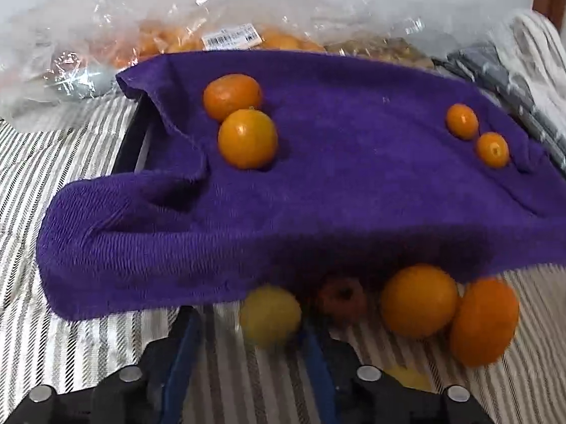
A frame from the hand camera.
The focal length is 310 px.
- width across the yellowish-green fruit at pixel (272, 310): 2.2 centimeters
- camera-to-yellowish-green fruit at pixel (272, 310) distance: 10.7 centimeters
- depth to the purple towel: 17.0 centimeters
